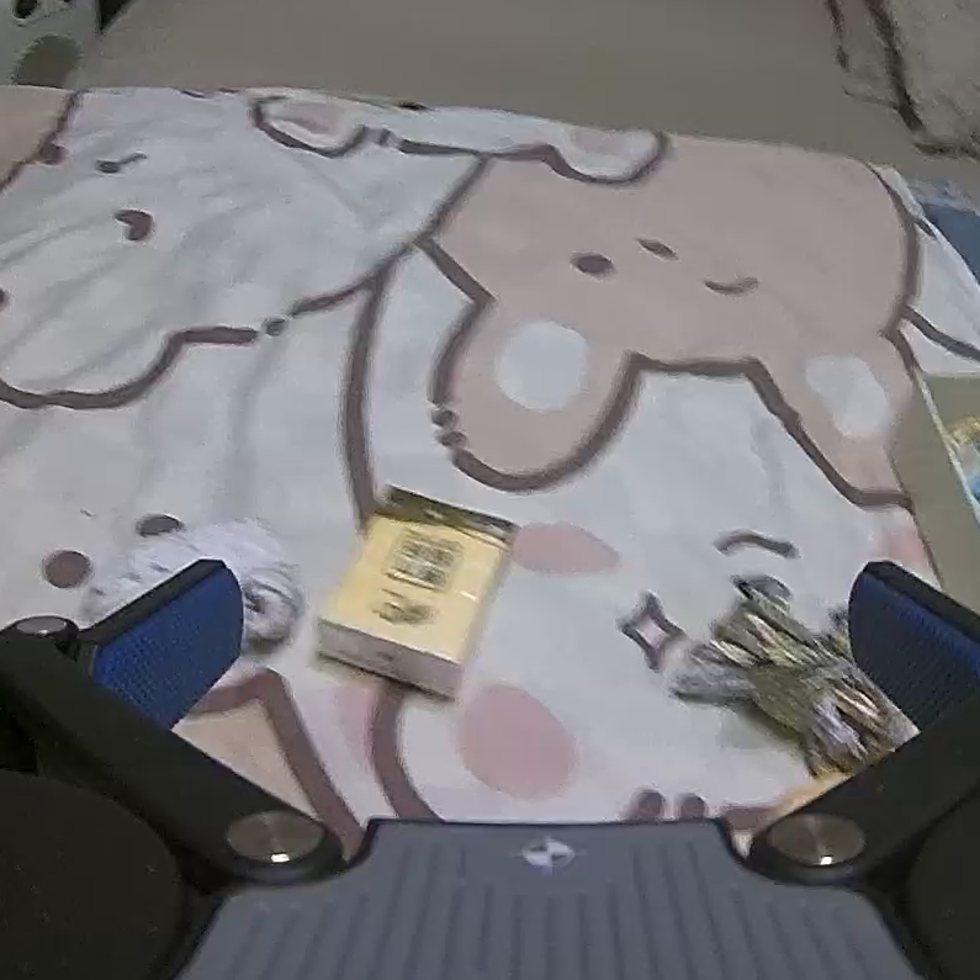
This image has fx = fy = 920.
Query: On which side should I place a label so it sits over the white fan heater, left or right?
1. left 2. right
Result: 1. left
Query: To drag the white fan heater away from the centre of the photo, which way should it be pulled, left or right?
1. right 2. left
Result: 2. left
